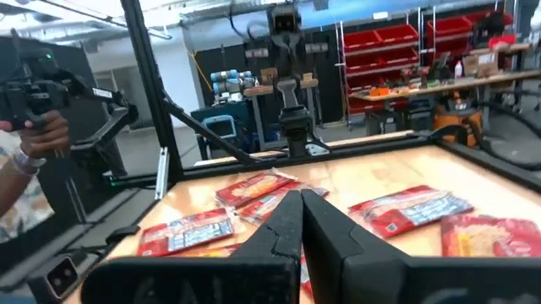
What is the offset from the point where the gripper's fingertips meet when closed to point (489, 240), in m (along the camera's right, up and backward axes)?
(0.253, -0.085, -0.220)

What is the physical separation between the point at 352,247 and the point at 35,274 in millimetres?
464

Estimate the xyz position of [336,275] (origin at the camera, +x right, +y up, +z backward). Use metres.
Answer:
(0.015, -0.028, -0.064)

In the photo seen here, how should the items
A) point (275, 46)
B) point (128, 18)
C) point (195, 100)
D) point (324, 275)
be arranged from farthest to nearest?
point (195, 100)
point (128, 18)
point (275, 46)
point (324, 275)

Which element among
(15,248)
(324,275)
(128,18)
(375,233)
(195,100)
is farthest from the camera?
(195,100)

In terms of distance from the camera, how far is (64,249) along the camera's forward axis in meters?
2.283

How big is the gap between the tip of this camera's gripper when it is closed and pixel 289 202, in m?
0.018

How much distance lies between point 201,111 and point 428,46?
348.8cm

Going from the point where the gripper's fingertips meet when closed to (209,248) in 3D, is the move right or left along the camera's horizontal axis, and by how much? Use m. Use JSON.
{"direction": "left", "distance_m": 0.109}

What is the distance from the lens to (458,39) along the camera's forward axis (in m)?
3.936

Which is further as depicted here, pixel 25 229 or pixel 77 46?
pixel 77 46

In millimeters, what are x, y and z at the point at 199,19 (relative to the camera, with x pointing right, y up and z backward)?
(-1294, 2413, -4882)

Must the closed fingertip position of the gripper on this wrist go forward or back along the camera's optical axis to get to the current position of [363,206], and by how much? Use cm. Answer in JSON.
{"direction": "forward", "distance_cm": 35.3}

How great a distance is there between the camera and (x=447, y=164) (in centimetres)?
59.8

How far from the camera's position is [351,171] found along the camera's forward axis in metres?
0.655

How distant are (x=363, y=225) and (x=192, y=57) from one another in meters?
5.166

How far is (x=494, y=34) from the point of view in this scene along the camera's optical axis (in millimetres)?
3709

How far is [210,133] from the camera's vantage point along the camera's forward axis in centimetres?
75.5

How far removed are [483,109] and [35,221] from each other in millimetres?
4464

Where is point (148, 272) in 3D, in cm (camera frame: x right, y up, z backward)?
(-1.6, -1.5, -3.6)

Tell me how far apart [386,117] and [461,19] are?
93.58 inches

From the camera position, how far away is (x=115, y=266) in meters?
0.035

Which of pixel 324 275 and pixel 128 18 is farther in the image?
pixel 128 18

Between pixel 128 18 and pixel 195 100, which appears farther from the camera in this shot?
pixel 195 100

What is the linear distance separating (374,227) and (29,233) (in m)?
2.748

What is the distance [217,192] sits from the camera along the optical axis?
24.59 inches

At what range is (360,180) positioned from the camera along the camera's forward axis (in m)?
0.593
